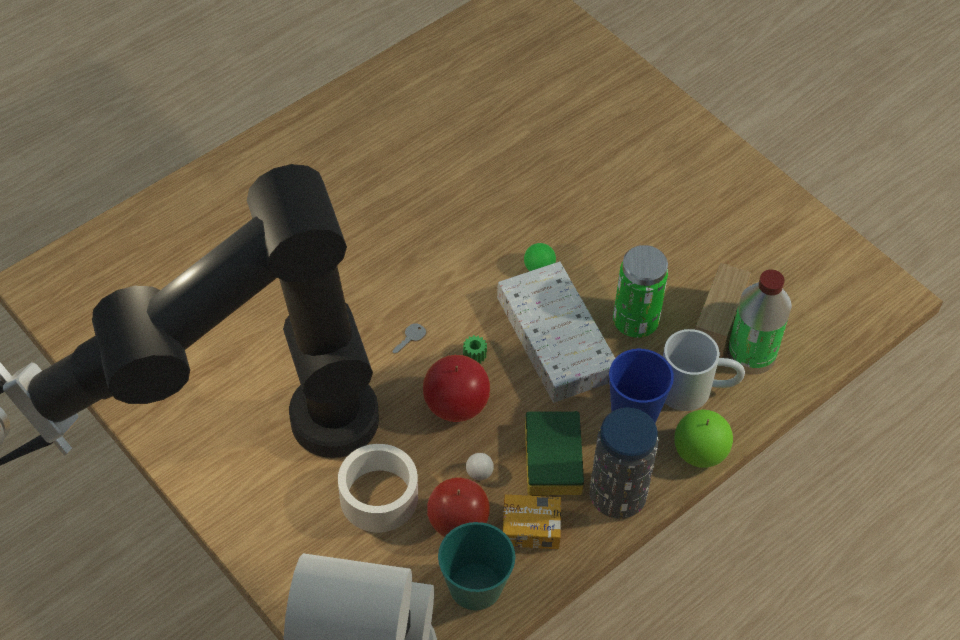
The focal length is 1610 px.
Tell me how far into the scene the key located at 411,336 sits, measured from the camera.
2.10 metres
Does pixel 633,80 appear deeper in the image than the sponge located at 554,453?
Yes
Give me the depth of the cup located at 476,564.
1.91 metres
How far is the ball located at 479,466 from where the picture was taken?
1.95 metres
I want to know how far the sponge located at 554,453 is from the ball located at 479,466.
0.09 metres
